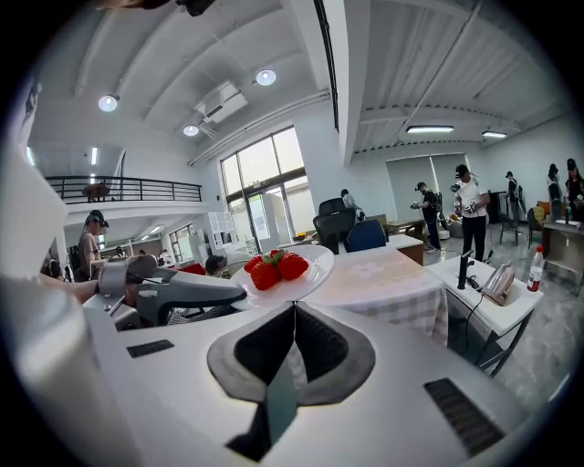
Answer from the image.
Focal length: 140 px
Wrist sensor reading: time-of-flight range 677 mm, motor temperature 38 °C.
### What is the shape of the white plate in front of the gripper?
Round, with a curved rim

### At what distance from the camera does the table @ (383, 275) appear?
0.55 meters or so.

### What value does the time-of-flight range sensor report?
The time-of-flight range sensor reports 677 mm.

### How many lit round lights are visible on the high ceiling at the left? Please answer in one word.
Three

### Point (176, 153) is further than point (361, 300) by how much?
Point (176, 153) is farther by 3.67 meters.

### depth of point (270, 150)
Point (270, 150) sits about 4.57 meters away.

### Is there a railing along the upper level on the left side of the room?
Yes, a dark railing runs along the upper level on the left.

